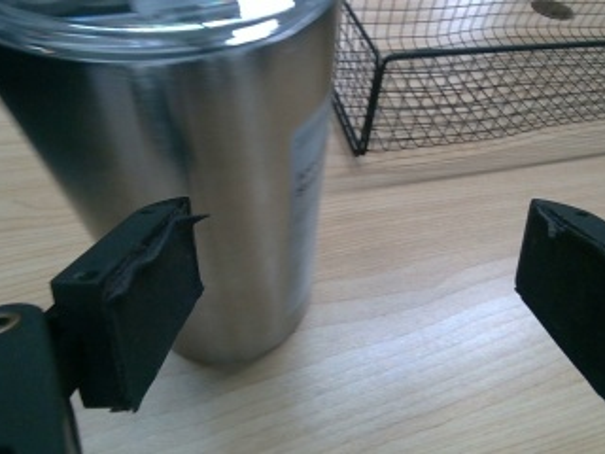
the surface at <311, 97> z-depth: 9.9 cm
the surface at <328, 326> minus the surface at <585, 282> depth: 14.2 cm
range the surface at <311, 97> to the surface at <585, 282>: 7.1 cm
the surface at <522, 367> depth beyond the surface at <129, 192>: 10.3 cm
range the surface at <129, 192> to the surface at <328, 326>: 14.1 cm
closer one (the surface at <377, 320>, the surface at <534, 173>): The surface at <377, 320>
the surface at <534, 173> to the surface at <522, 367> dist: 15.0 cm
